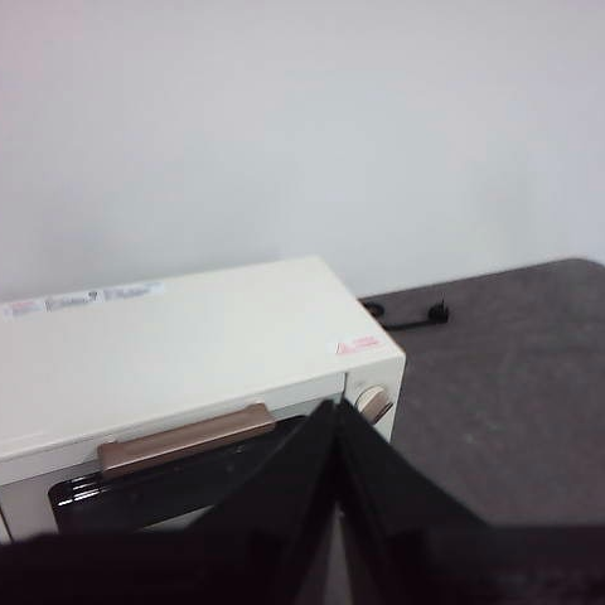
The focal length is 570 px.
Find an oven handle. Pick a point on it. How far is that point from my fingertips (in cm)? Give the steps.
Where the fingertips would meet: at (339, 440), depth: about 12.3 cm
Oven handle: at (144, 453), depth: about 43.2 cm
Forward = object depth - fingertip depth = 43.2 - 12.3 = 30.9 cm
Right of the fingertips: about -14.4 cm
Down from the fingertips: about 8.3 cm
Straight-line distance = sqrt(forward^2 + right^2 + down^2) = sqrt(30.9^2 + (-14.4)^2 + 8.3^2) = 35.1 cm
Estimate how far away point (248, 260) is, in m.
0.852
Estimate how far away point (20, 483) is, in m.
0.426
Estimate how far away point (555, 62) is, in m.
0.898
